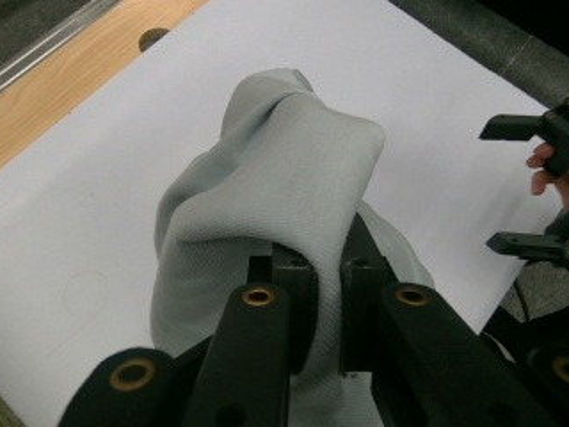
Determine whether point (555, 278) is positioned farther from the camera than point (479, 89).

Yep.

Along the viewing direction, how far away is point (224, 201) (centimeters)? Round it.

Roughly 10 centimetres.

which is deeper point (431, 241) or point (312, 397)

Point (431, 241).

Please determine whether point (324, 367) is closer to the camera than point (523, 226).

Yep.

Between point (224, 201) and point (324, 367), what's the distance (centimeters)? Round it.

Roughly 5 centimetres.

